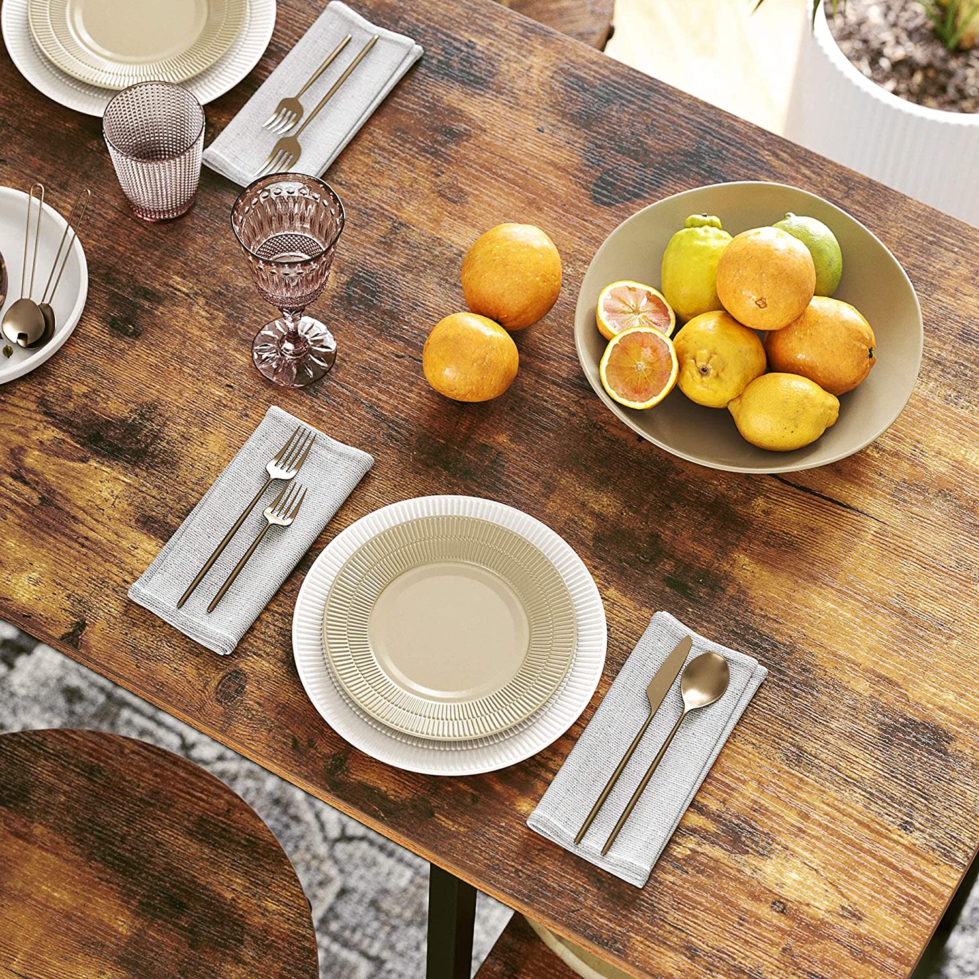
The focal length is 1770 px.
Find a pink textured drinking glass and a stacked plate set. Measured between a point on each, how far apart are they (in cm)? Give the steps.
Pink textured drinking glass: at (290, 269), depth ≈ 149.5 cm
Stacked plate set: at (448, 634), depth ≈ 146.7 cm
Difference in the image plane ≈ 33.5 cm
Depth difference = 149.5 - 146.7 = 2.8 cm
Straight-line distance = √(difference in the image plane² + depth difference²) = √(33.5² + 2.8²) = 33.6 cm
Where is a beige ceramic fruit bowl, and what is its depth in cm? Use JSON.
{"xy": [857, 288], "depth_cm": 158.0}
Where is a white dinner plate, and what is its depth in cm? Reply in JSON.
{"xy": [466, 749], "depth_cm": 141.8}
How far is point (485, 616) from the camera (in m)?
1.475
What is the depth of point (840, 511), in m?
1.537
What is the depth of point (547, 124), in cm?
170.8
